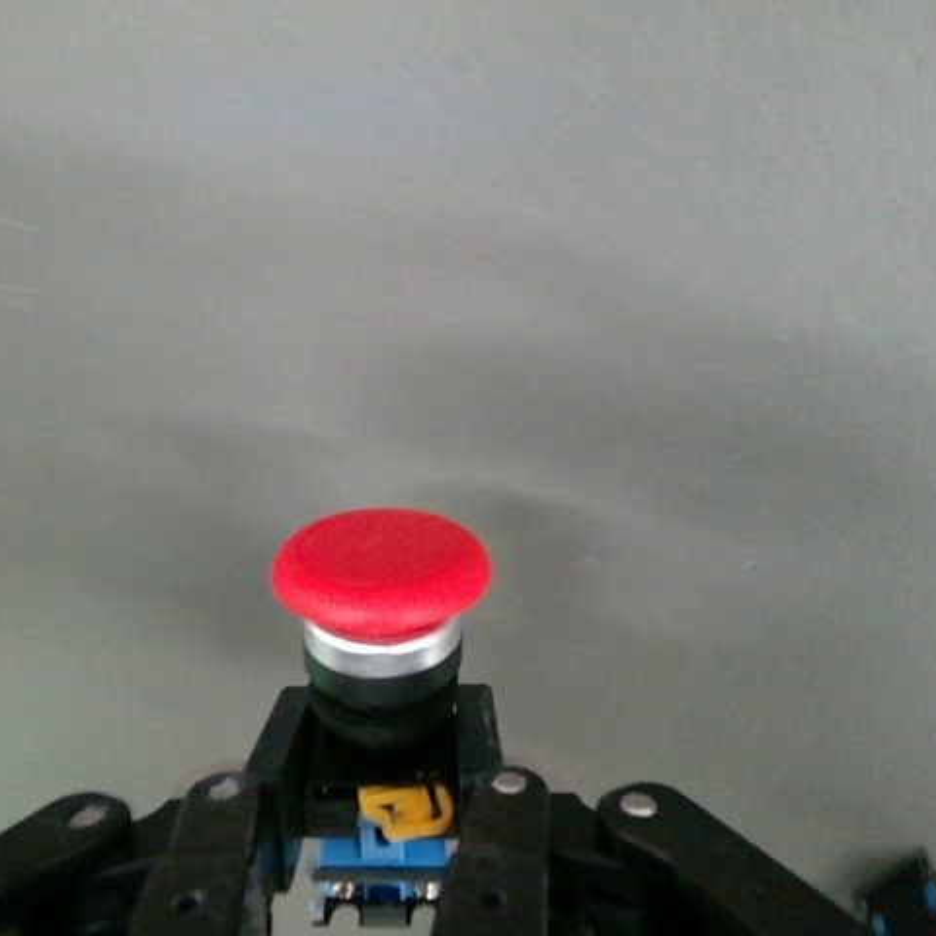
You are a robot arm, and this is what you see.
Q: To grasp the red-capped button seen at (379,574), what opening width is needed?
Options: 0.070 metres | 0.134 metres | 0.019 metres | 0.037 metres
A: 0.037 metres
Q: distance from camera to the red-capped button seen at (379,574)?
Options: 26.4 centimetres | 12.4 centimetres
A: 12.4 centimetres
